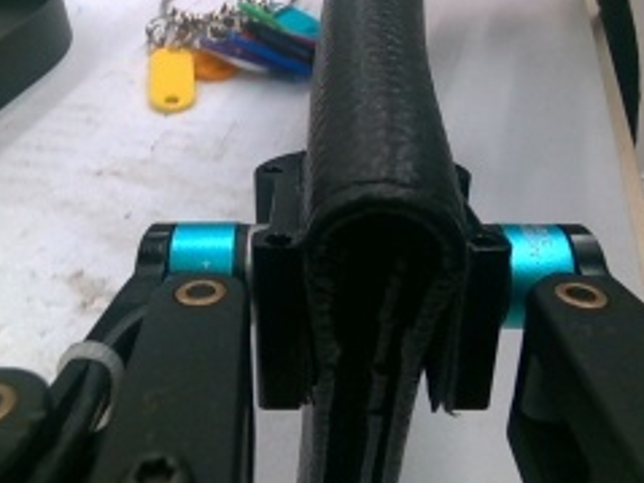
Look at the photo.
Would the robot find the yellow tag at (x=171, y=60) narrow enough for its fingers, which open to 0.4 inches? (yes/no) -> No
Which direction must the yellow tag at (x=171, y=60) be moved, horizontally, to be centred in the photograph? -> Right
